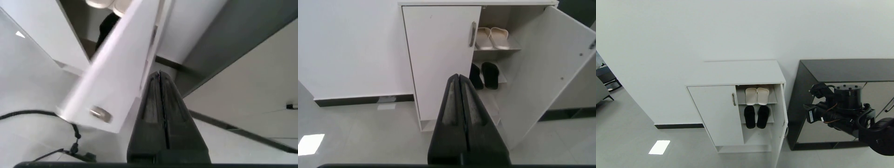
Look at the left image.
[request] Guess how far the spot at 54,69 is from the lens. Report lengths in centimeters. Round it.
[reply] 100 cm
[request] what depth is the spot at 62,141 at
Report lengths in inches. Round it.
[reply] 35 in
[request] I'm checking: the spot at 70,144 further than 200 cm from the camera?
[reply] no
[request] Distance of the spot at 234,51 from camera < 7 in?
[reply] no
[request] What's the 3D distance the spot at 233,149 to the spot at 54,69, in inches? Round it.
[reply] 51 in
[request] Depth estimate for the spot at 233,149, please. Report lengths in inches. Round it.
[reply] 39 in
